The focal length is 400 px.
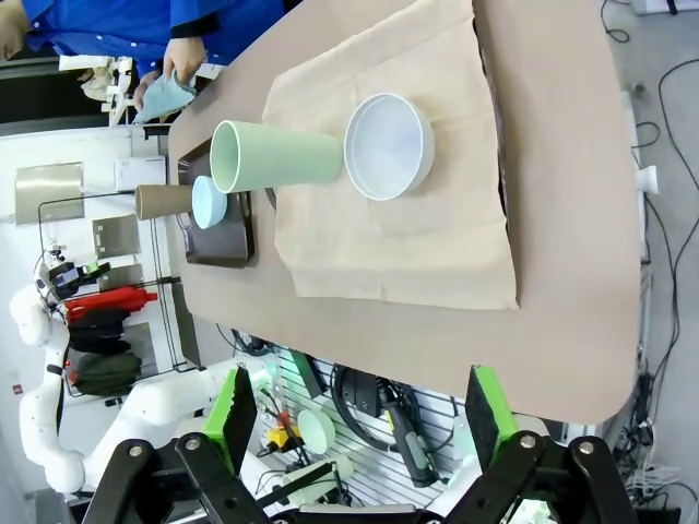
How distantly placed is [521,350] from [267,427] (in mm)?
1018

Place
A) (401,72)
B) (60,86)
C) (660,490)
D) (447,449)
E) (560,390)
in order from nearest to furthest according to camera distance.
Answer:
(560,390)
(401,72)
(447,449)
(660,490)
(60,86)

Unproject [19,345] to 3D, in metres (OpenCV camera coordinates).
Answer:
(-3.621, 0.813, 3.117)

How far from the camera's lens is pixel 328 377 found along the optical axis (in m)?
0.90

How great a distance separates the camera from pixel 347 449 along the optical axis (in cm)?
88.7

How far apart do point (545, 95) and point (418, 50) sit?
157 mm

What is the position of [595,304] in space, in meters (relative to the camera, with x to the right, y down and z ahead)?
(0.217, 0.031, 0.313)

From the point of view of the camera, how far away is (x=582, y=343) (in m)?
0.33

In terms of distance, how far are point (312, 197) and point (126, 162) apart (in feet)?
13.64

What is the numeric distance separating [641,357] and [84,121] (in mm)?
4889

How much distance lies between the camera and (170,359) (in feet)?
13.82

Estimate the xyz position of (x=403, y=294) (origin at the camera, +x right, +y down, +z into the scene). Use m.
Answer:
(0.060, 0.030, 0.487)

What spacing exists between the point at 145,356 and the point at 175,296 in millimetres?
782

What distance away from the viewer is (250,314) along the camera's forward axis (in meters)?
0.82

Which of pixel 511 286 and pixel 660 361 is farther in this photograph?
pixel 660 361

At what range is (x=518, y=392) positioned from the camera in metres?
0.38

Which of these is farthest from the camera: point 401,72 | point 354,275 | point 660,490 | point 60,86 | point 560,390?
point 60,86

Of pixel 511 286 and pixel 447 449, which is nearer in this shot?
pixel 511 286

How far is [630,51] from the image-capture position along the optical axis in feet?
2.77

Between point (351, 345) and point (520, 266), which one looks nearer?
point (520, 266)

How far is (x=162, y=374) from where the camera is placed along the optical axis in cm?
414.5

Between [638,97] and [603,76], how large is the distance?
93.3 centimetres

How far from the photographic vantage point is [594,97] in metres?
0.28
